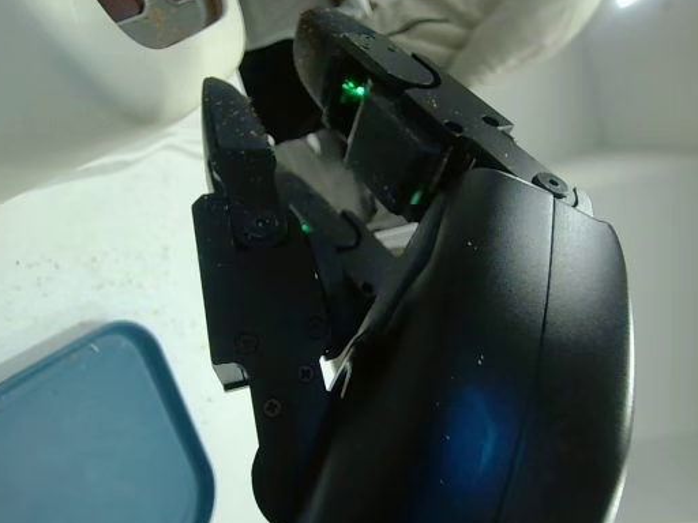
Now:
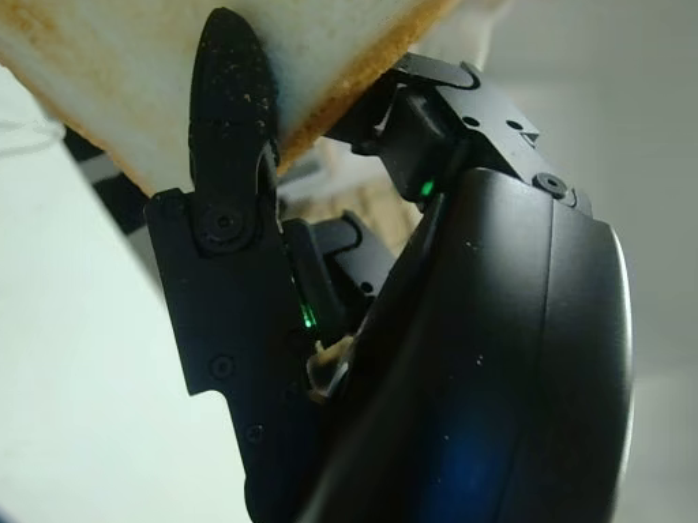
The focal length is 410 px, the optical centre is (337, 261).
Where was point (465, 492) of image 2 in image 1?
on the gripper
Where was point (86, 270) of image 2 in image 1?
hidden
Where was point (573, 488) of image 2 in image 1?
on the gripper
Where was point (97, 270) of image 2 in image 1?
hidden
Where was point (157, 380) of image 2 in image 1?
hidden
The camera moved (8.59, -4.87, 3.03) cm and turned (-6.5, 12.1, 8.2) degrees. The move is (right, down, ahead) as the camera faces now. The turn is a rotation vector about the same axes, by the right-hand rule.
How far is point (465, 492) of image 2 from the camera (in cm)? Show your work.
Same point in image 1: it moves with the camera, so can't triangulate
Depth ≈ 5.1 cm
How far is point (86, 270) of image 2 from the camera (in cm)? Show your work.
Same point in image 1: hidden, so can't triangulate
Depth ≈ 45.1 cm
